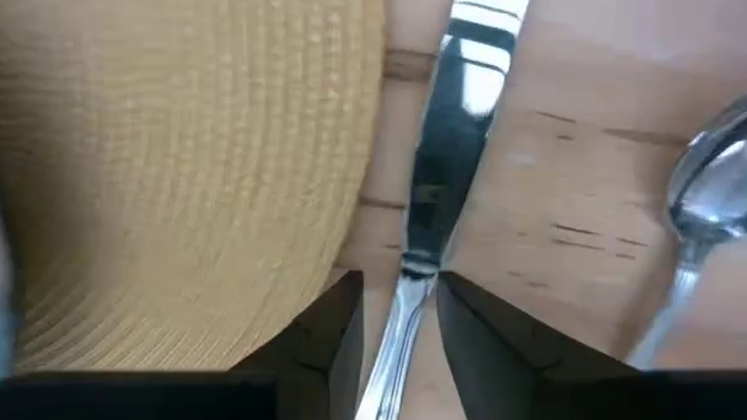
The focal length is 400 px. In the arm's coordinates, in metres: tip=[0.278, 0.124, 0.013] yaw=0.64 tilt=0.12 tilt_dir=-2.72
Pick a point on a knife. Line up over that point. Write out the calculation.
Knife: pixel (440, 178)
Spot straight below the gripper: (401, 258)
Error right in the picture ≈ 0.011 m
Error up in the picture ≈ 0.026 m
Picture right, in the arm's axes = (cos(yaw), sin(yaw)) = (cos(0.64), sin(0.64)) = (0.802, 0.597)
Picture up, in the arm's axes = (-sin(yaw), cos(yaw)) = (-0.597, 0.802)
Move = error right · picture right + error up · picture up = 0.011 · (0.802, 0.597) + 0.026 · (-0.597, 0.802) = (-0.007, 0.027) m
Target = tip + move = (0.278, 0.124) + (-0.007, 0.027) = (0.271, 0.151) m
Distance to move = √((-0.007)² + 0.027²) = 0.028 m
Lined up before the move (within 0.02 m)? 0.028 ≥ 0.02, so no
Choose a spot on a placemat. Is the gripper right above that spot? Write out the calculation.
Placemat: pixel (176, 154)
Spot straight below the gripper: (401, 258)
Error right in the picture ≈ -0.071 m
Error up in the picture ≈ 0.032 m
Picture right, in the arm's axes = (cos(yaw), sin(yaw)) = (cos(0.64), sin(0.64)) = (0.802, 0.597)
Picture up, in the arm's axes = (-sin(yaw), cos(yaw)) = (-0.597, 0.802)
Move = error right · picture right + error up · picture up = -0.071 · (0.802, 0.597) + 0.032 · (-0.597, 0.802) = (-0.076, -0.017) m
Target = tip + move = (0.278, 0.124) + (-0.076, -0.017) = (0.202, 0.107) m
Distance to move = √((-0.076)² + (-0.017)²) = 0.078 m
Lined up (within 0.02 m)? 0.078 ≥ 0.02, so no
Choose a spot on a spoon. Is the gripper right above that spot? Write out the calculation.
Spoon: pixel (705, 209)
Spot straight below the gripper: (401, 258)
Error right in the picture ≈ 0.084 m
Error up in the picture ≈ 0.019 m
Picture right, in the arm's axes = (cos(yaw), sin(yaw)) = (cos(0.64), sin(0.64)) = (0.802, 0.597)
Picture up, in the arm's axes = (-sin(yaw), cos(yaw)) = (-0.597, 0.802)
Move = error right · picture right + error up · picture up = 0.084 · (0.802, 0.597) + 0.019 · (-0.597, 0.802) = (0.056, 0.065) m
Target = tip + move = (0.278, 0.124) + (0.056, 0.065) = (0.334, 0.189) m
Distance to move = √(0.056² + 0.065²) = 0.086 m
Lined up (within 0.02 m)? 0.086 ≥ 0.02, so no
